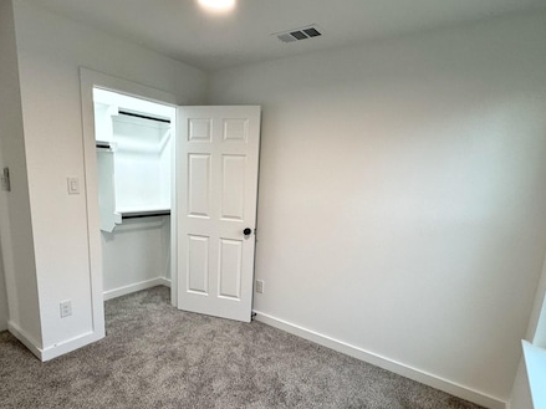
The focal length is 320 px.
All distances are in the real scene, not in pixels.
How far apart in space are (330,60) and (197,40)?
100 centimetres

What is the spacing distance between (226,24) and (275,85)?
28.2 inches

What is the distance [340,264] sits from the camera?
8.31ft

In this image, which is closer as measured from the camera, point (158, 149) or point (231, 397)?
point (231, 397)

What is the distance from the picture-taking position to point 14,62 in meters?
2.02

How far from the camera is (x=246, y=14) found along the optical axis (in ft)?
6.70

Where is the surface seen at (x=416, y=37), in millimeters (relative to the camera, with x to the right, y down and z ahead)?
(915, -1049, 2201)

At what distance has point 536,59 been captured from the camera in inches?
72.3

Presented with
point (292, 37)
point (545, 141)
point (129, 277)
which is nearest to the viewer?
point (545, 141)

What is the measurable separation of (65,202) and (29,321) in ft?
3.19

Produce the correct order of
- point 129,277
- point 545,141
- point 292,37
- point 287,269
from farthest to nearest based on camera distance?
point 129,277 → point 287,269 → point 292,37 → point 545,141

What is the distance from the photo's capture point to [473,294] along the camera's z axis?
201 centimetres

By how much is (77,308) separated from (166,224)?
166cm

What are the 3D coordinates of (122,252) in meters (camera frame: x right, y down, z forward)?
(-1.70, 0.56, 3.47)

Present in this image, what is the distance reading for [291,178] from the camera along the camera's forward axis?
9.07ft

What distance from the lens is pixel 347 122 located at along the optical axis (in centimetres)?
247

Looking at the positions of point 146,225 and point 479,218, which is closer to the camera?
point 479,218

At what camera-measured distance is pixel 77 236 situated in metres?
2.32

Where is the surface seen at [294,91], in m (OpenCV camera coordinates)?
(0.17, -0.90, 2.72)

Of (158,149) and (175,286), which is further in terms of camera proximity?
(158,149)

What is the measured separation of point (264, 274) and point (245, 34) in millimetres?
1954

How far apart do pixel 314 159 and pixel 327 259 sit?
82cm

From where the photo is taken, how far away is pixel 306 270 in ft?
8.91
